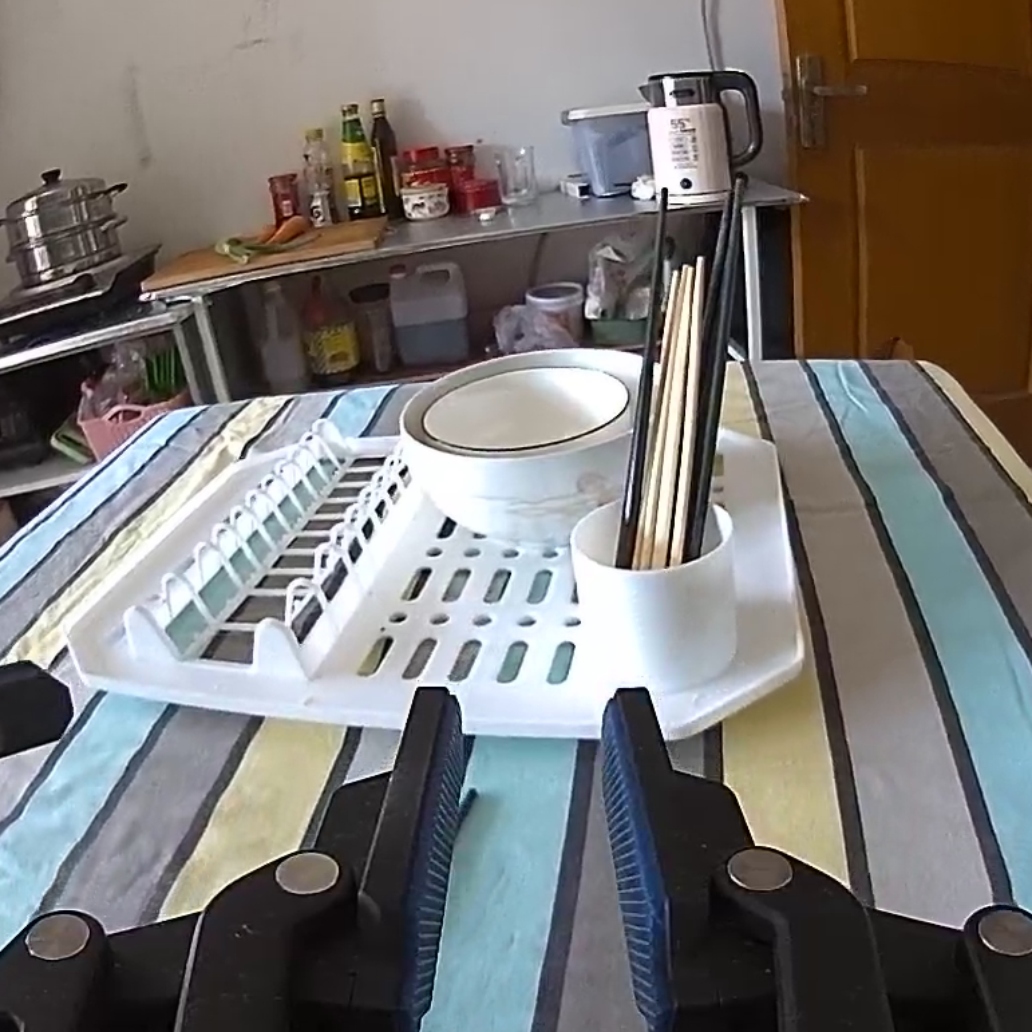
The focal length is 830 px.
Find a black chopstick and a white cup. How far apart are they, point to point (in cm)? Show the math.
Black chopstick: pixel (645, 391), depth: about 36.8 cm
White cup: pixel (652, 627), depth: about 32.2 cm
Difference across the image: about 10.0 cm
Depth difference = 36.8 - 32.2 = 4.6 cm
Distance = sqrt(difference across the image^2 + depth difference^2) = sqrt(10.0^2 + 4.6^2) = 11.0 cm
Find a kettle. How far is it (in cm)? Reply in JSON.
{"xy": [690, 137], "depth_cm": 131.5}
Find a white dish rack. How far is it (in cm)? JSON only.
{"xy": [363, 560], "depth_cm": 45.2}
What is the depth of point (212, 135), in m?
1.62
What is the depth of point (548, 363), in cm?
51.4
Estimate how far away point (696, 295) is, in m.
0.36
